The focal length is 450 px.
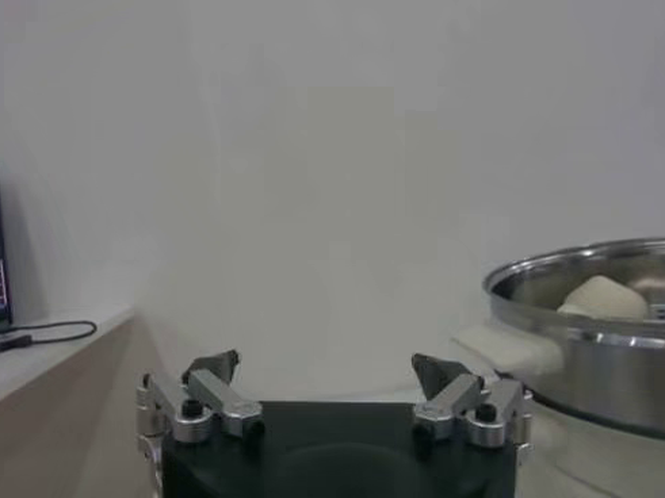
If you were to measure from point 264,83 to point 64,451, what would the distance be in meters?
0.686

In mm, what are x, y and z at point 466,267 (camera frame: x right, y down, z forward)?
(207, 28, 703)

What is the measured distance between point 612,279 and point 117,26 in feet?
2.460

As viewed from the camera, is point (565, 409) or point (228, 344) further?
point (228, 344)

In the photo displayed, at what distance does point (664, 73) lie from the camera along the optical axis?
67.9 centimetres

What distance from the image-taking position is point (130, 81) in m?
0.670

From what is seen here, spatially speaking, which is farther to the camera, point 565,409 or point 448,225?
point 448,225

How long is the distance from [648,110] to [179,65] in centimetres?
71.0

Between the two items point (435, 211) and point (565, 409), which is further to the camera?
point (435, 211)

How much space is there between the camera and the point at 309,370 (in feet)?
2.333

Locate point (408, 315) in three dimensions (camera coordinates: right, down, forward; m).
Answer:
(0.118, 0.105, 0.707)

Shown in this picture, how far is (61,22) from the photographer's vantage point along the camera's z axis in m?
0.662

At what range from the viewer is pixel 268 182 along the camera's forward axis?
0.686 metres

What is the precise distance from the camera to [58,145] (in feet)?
2.215

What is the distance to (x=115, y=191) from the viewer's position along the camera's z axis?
2.238 ft

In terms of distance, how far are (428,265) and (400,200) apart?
0.110 m

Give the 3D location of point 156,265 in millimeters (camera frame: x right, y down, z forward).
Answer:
(-280, 27, 692)

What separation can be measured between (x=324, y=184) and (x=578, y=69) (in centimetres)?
41.7

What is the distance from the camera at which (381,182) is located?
2.265 feet

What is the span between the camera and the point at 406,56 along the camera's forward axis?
0.676 metres

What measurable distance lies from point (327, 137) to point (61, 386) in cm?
59.0
